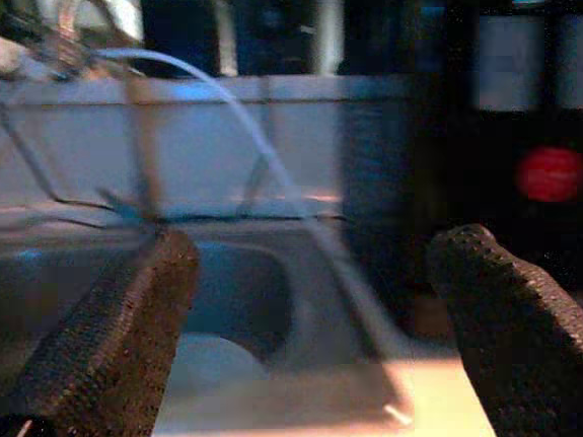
Q: In three-dimensional space, how far apart are point <345, 286> and point <287, 314>, in cm?
A: Approximately 7.8 centimeters
Q: Compare the depth of point <330, 383> and point <61, 68>. Which is farther?
A: Point <61, 68>
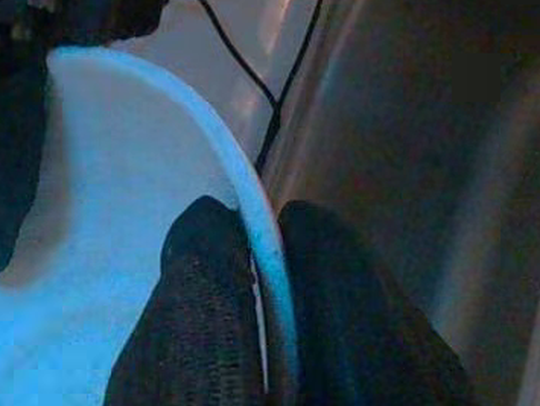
Q: In three-dimensional space, how far apart are point <495, 171> and point <96, 120>, in cm?
A: Approximately 43.0 centimeters
Q: Compare the depth of point <495, 171> and point <96, 120>. Which is farther?
A: Point <495, 171>
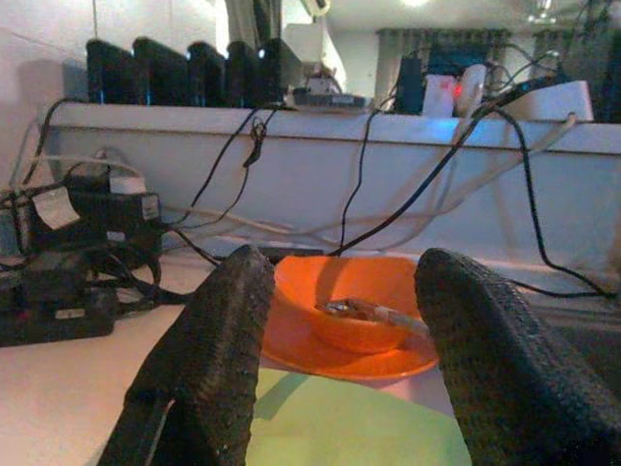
Q: In three-dimensional space, how far apart are point <210, 105> and point <24, 195>, in cm?
A: Approximately 30.1 centimeters
Q: Compare the depth of point <24, 195> and point <210, 105>. Which is farther?
A: Point <210, 105>
